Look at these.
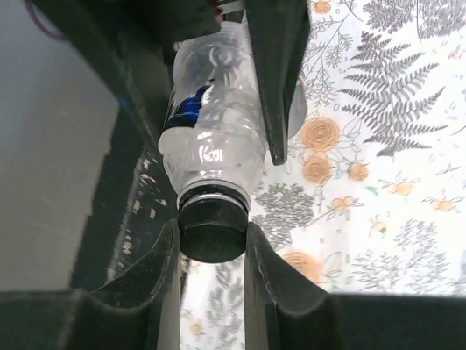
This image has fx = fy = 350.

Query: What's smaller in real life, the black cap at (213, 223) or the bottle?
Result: The black cap
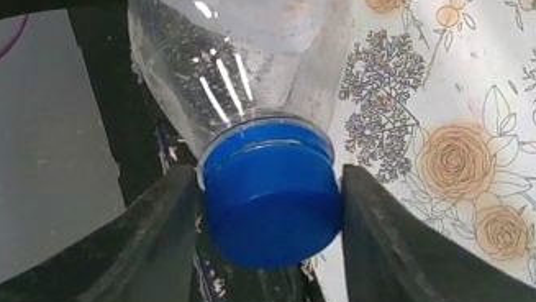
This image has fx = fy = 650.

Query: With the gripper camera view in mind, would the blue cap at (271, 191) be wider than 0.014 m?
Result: Yes
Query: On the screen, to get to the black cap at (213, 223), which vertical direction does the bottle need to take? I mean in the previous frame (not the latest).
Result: Down
